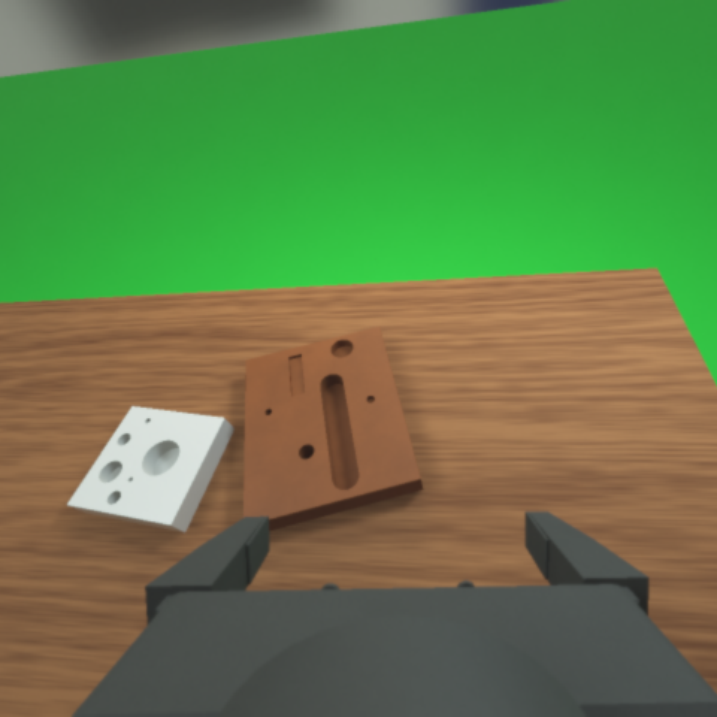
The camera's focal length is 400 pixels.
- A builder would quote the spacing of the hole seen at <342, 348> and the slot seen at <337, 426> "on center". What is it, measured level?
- About 10.0 cm
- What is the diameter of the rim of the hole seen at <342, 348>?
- About 2.6 cm
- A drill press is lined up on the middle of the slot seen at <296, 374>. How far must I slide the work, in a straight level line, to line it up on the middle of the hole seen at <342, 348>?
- About 5.8 cm
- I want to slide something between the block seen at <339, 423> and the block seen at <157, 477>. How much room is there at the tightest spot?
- About 2.3 cm
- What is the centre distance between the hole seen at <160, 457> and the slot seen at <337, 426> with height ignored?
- About 18.2 cm
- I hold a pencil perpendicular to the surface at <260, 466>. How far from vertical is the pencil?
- About 0 degrees
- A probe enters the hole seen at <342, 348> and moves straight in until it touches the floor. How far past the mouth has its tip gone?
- About 1.2 cm
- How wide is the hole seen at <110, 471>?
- About 2.3 cm
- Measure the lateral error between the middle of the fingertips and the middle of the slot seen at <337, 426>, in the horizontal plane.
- About 17.0 cm
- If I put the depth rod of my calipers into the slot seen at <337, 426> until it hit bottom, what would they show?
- About 2.0 cm
